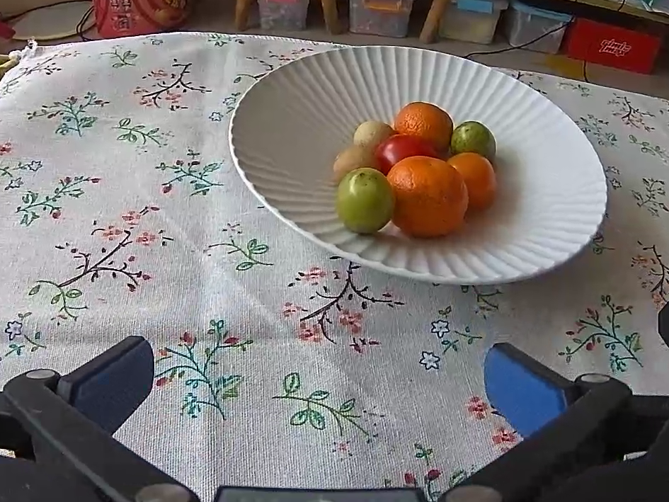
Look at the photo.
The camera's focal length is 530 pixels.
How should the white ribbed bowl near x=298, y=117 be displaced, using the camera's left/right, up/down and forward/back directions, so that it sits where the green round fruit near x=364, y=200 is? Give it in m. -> Right: 0.032 m; down: 0.053 m; back: 0.084 m.
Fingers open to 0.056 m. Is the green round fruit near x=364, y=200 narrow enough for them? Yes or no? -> Yes.
